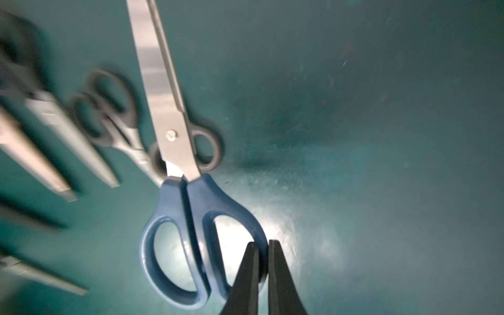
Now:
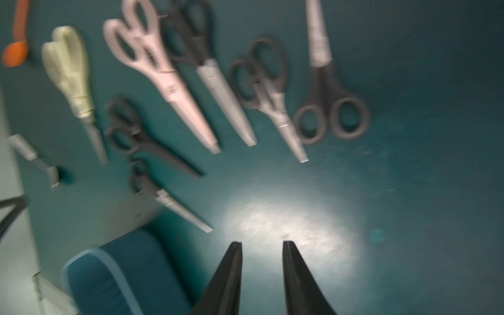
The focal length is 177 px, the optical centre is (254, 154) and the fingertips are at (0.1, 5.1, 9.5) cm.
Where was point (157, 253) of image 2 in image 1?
out of view
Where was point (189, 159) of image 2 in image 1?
[39, 212]
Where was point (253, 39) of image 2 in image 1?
[91, 71]
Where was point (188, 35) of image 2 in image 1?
[4, 63]
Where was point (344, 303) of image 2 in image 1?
out of view
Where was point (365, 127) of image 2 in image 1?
[218, 159]
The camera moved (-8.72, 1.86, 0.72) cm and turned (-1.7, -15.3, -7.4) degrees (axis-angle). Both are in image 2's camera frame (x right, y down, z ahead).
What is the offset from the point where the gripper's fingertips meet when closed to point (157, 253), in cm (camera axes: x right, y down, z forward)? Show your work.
In image 1: out of view, so can't triangulate
Depth: about 25.8 cm
Right of the camera: about -14.2 cm
Down from the camera: about 13.5 cm
Offset = (right, down, depth) - fingertips = (-14.2, 13.5, 25.8) - (0.1, 5.1, 9.5) = (-14.3, 8.4, 16.3) cm
Between the fingers? no
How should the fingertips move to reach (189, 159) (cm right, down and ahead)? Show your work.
In image 1: (39, 212)
Lens distortion: small
Without the rotation = (39, 212) rotated by (1.7, 15.3, 7.4) degrees = (126, 175)
Parallax in x = 126 - 189 = -63 px
Pixels from centre = 126 - 254 = -128 px
Depth = (focal length * move right - pixels from centre * move ahead) / parallax = (177 * (-8.72) - (-128) * 0.72) / (-63) = (-1543.44 - (-92.16)) / (-63) = -1451.28 / (-63) = 23.0 cm
Right of the camera = (x - centre x) * depth / focal length = (189 - 254) * 23.0 / 177 = -8.4 cm
Down from the camera = (y - centre y) * depth / focal length = (159 - 154) * 23.0 / 177 = 0.6 cm
Offset = (right, down, depth) - fingertips = (-8.4, 0.6, 23.0) - (0.1, 5.1, 9.5) = (-8.5, -4.5, 13.5) cm
Between the fingers? no
